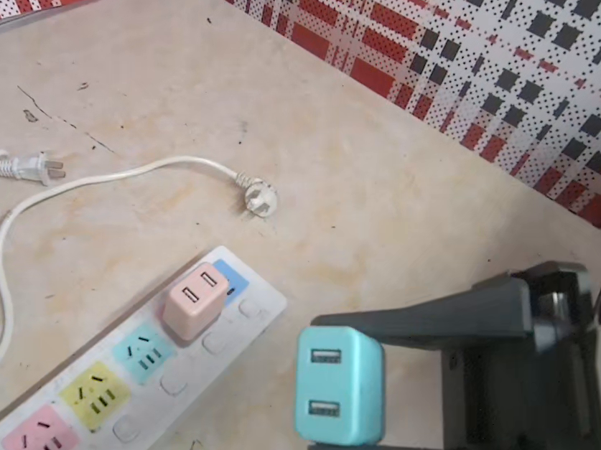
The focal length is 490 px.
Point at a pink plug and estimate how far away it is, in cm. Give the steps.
Position in the image: (197, 296)
Endpoints: (169, 328), (222, 275)
Apparent span = sqrt((222 - 169)^2 + (328 - 275)^2) = 75 px
Actual span: about 5.0 cm
Distance from the camera = focal length * actual span / apparent span = 490 * 5.0 / 75 = 32.7 cm
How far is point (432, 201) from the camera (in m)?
0.542
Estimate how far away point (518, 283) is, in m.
0.185
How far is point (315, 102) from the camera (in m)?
0.618
